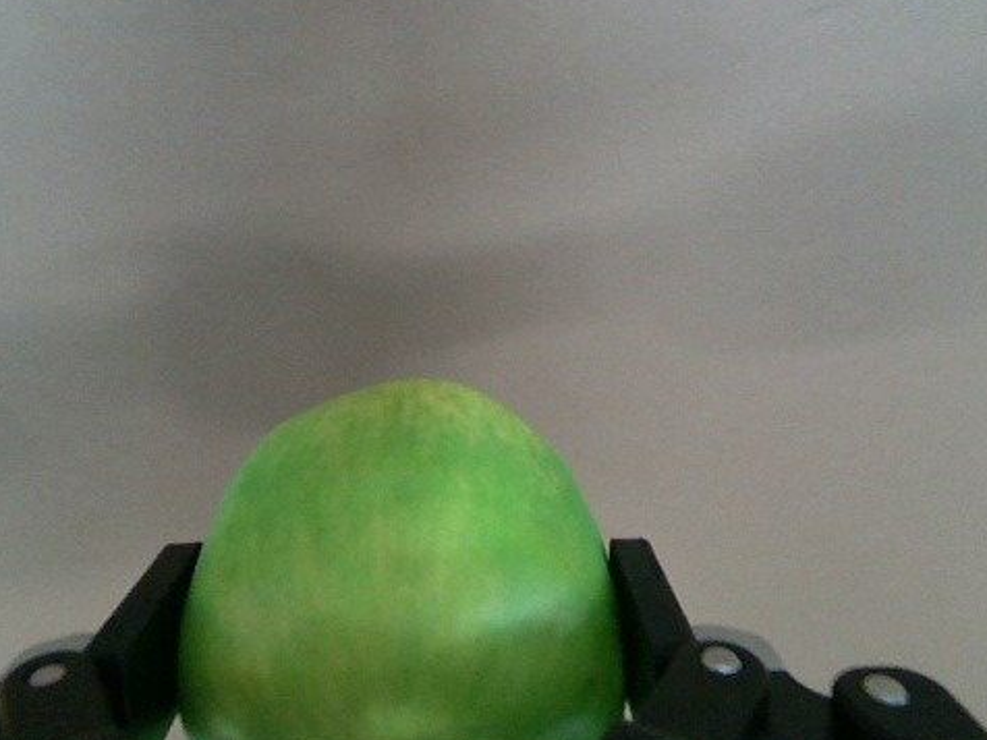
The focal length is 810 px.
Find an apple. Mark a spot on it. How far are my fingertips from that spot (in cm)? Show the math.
Where the fingertips would meet: pixel (408, 564), depth ≈ 16.4 cm
Apple: pixel (399, 606), depth ≈ 11.7 cm
Ahead = object depth − fingertip depth = 11.7 − 16.4 = -4.7 cm
Right of the fingertips ≈ 0.2 cm
Down from the fingertips ≈ -1.1 cm
Distance = √(ahead² + right² + down²) = √((-4.7)² + 0.2² + (-1.1)²) = 4.8 cm
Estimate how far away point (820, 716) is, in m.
0.103
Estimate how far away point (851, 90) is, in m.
0.254
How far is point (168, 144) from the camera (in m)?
0.273
